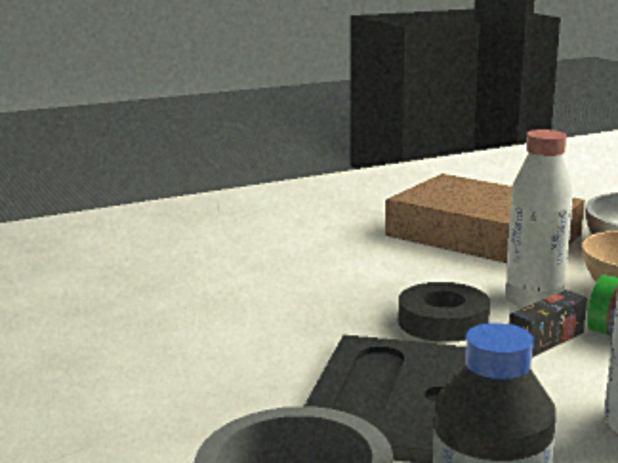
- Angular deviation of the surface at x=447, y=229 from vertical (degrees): 0 degrees
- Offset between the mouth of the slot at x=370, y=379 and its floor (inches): 0.2 in
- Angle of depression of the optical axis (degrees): 20 degrees
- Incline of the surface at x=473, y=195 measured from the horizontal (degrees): 0 degrees
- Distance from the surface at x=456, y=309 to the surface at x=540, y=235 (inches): 3.6 in
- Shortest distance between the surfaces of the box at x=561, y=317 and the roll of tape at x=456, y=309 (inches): 1.2 in
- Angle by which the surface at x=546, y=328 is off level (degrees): 89 degrees
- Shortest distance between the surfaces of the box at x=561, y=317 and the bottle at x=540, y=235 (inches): 1.3 in
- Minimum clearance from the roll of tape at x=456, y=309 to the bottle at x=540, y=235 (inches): 1.3 in
